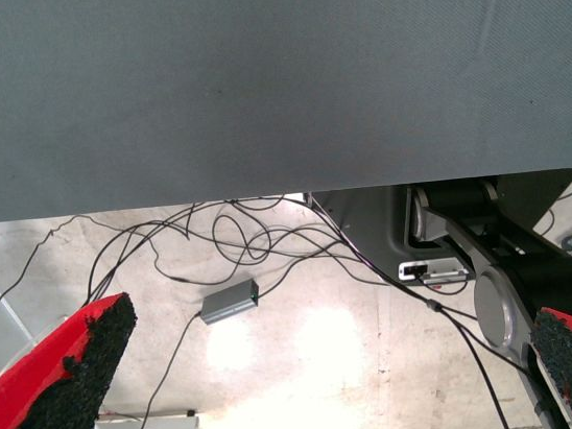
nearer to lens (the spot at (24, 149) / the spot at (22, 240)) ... the spot at (24, 149)
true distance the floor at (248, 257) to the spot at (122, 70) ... 129.2 centimetres
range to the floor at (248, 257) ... 146.7 centimetres
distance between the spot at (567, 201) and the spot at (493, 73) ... 144.1 centimetres
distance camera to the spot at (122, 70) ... 19.5 centimetres
